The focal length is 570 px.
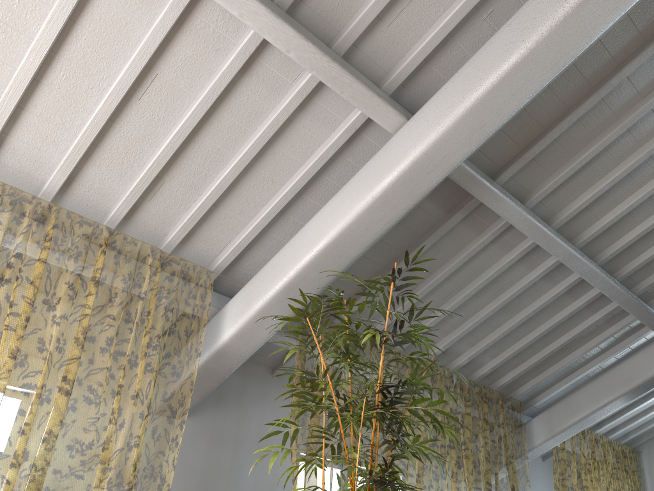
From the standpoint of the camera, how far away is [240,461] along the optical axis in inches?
193

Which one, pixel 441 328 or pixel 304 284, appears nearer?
pixel 304 284

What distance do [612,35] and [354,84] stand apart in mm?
1807

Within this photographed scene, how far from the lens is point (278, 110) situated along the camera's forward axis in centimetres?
347

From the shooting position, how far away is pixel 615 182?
4550mm

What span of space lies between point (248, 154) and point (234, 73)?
0.56 m

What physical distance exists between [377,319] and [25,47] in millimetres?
3490

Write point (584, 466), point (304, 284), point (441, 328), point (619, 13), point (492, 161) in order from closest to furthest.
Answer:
point (619, 13), point (304, 284), point (492, 161), point (441, 328), point (584, 466)

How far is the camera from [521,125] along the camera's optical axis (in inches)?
158

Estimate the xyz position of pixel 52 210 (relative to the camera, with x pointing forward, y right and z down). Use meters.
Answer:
(10.28, -4.98, -0.63)

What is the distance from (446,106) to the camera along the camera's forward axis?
323 cm

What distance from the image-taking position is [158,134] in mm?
3473

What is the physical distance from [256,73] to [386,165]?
3.09 feet

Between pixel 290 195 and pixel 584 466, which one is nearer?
pixel 290 195

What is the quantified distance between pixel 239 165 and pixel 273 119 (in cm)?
39

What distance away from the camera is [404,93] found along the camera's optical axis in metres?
3.64

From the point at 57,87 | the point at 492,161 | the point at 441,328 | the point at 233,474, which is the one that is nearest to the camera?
the point at 57,87

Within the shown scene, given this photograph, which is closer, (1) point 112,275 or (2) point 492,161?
(2) point 492,161

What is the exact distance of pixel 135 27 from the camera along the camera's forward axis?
9.90 ft

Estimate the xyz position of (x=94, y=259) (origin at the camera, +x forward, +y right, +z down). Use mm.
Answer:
(10077, -4142, 256)

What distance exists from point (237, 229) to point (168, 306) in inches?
247

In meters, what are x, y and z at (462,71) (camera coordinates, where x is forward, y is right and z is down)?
(3.25, 0.77, -1.00)

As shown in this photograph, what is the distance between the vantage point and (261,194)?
3.95m
